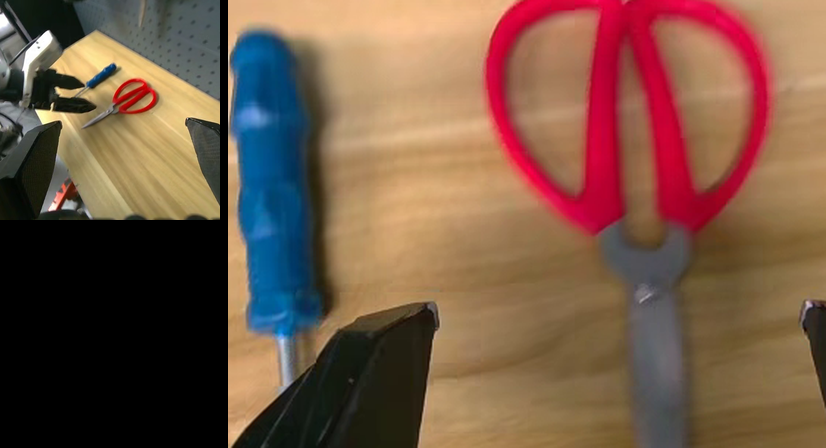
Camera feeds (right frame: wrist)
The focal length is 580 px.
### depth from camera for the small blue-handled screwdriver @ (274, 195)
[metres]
0.162 metres

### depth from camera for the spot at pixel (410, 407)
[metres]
0.088 metres

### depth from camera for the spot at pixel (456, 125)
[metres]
0.186 metres

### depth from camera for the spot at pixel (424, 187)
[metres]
0.179 metres

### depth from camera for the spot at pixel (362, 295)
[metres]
0.168 metres

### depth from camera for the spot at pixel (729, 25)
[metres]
0.192 metres

